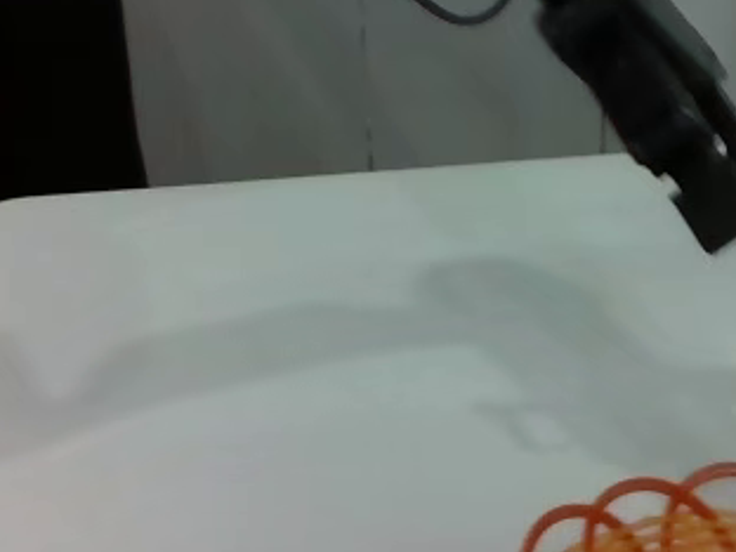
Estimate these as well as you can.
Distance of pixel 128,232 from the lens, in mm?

The distance between the lens and pixel 128,232 is 724 mm.

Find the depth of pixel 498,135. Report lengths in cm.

The camera sees pixel 498,135 at a depth of 203.5 cm.

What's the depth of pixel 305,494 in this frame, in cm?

Seen from the camera, pixel 305,494 lies at a depth of 49.4 cm.

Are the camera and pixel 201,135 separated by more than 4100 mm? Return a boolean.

False

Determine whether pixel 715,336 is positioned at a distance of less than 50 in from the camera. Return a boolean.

True

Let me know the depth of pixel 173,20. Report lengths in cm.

The depth of pixel 173,20 is 197.8 cm.

